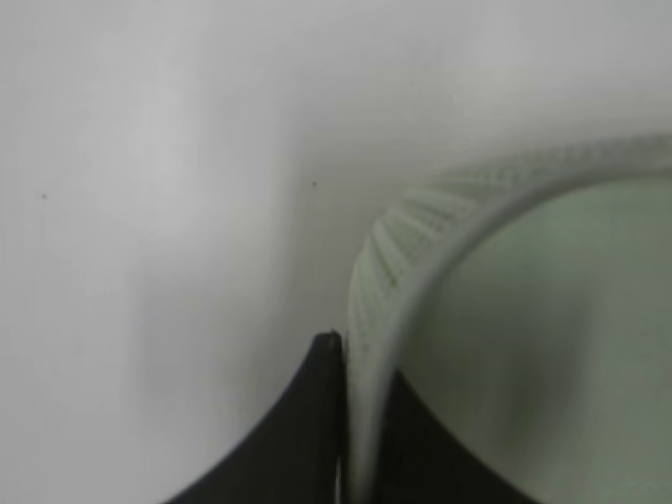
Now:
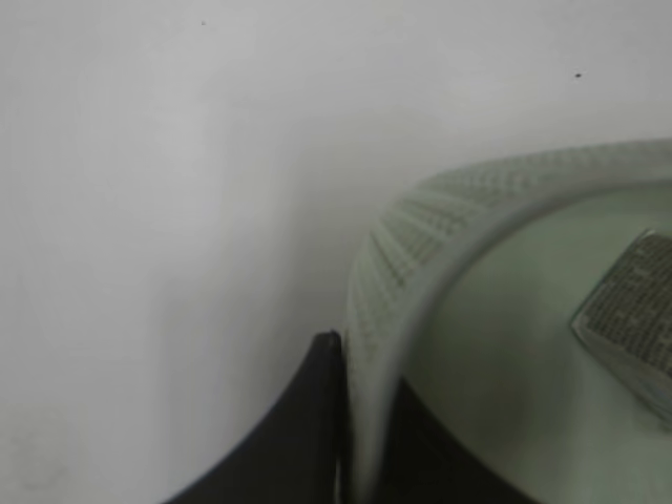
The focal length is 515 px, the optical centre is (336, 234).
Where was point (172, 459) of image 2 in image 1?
out of view
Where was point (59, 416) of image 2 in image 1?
out of view
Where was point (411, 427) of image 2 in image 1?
on the gripper
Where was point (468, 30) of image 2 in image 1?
out of view
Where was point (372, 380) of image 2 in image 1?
on the gripper
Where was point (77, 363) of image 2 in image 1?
out of view
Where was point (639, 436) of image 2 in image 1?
out of view
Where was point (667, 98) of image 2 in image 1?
out of view
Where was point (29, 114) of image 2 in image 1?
out of view
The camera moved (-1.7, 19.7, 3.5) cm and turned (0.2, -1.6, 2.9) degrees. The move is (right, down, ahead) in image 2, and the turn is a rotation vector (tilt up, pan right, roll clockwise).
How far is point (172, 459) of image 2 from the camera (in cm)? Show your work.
Match in image 1: out of view, so can't triangulate
Depth by eye ~ 20.9 cm
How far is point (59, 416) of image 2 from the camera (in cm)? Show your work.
Match in image 1: out of view, so can't triangulate
Depth by eye ~ 20.2 cm
